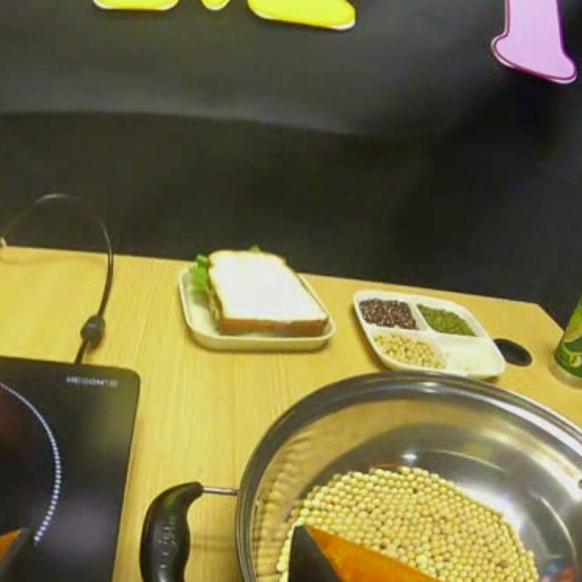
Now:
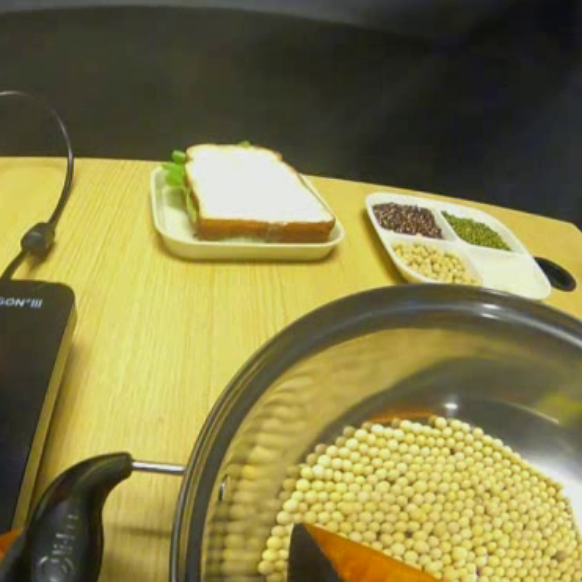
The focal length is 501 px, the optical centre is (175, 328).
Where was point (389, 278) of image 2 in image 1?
[371, 364]
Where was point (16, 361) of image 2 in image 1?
[99, 426]
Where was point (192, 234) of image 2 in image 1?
[215, 329]
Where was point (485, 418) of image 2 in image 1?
[440, 466]
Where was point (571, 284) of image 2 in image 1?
[527, 359]
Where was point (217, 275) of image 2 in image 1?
[235, 362]
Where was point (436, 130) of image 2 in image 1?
[419, 226]
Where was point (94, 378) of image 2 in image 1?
[149, 441]
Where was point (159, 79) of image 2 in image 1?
[182, 183]
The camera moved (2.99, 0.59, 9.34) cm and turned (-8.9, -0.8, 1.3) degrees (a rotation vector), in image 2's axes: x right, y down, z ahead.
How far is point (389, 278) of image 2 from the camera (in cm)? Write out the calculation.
In image 1: (371, 364)
Lens distortion: too large to triangulate
Estimated depth ≈ 34.7 cm
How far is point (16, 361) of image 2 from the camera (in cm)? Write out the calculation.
In image 1: (99, 426)
Lens distortion: too large to triangulate
Estimated depth ≈ 20.3 cm
